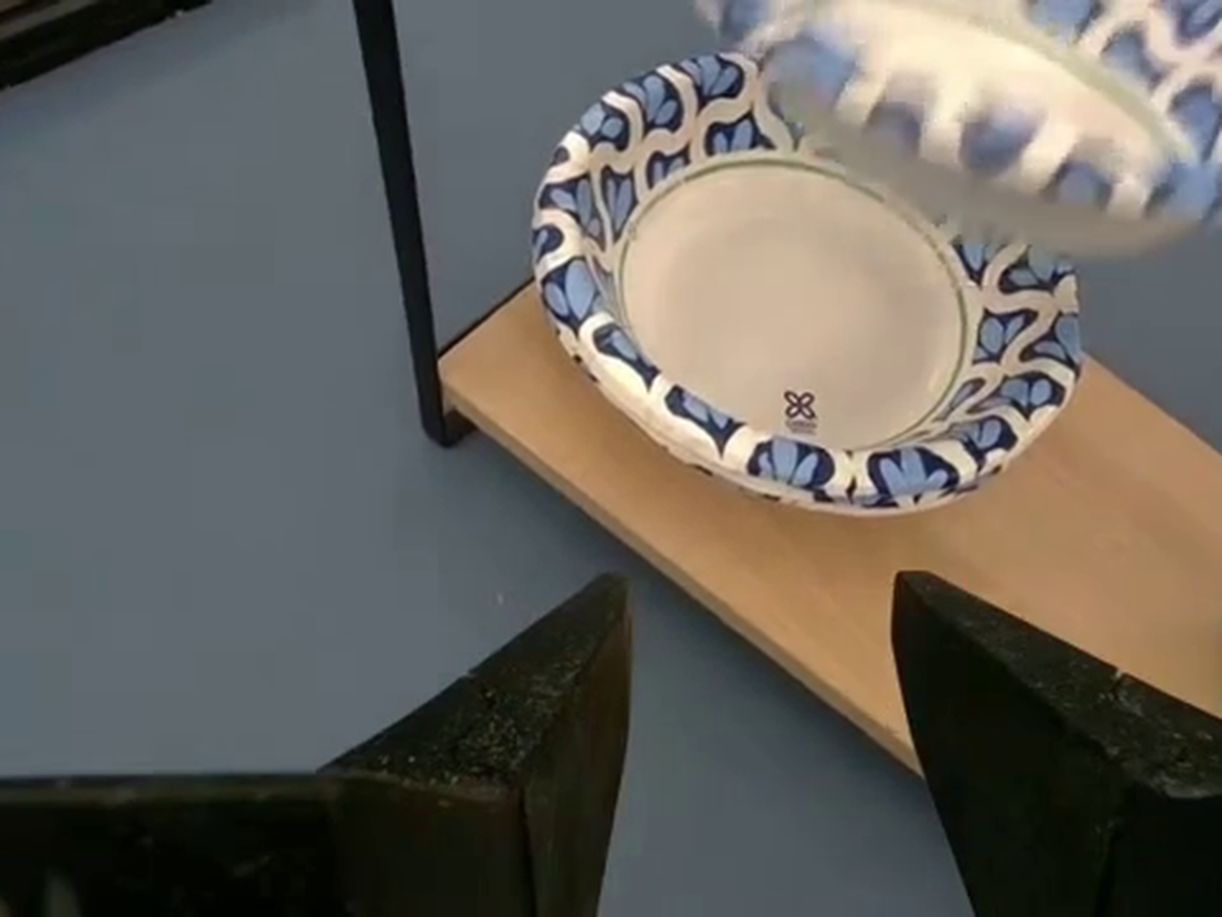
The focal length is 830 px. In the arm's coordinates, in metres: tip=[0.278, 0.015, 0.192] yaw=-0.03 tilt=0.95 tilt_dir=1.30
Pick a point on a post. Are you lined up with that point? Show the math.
Post: pixel (398, 207)
Where the gripper would land if it went straight down: (538, 825)
Offset right in the picture ≈ -0.069 m
Offset up in the picture ≈ 0.131 m
Picture right, in the arm's axes = (cos(yaw), sin(yaw)) = (cos(-0.03), sin(-0.03)) = (1.000, -0.030)
Picture up, in the arm's axes = (-sin(yaw), cos(yaw)) = (0.030, 1.000)
Move = offset right × picture right + offset up × picture up = -0.069 × (1.000, -0.030) + 0.131 × (0.030, 1.000) = (-0.065, 0.133) m
New position = tip + move = (0.278, 0.015) + (-0.065, 0.133) = (0.213, 0.148) m
Distance to move = √((-0.065)² + 0.133²) = 0.148 m
Lined up (within 0.02 m)? 0.148 ≥ 0.02, so no
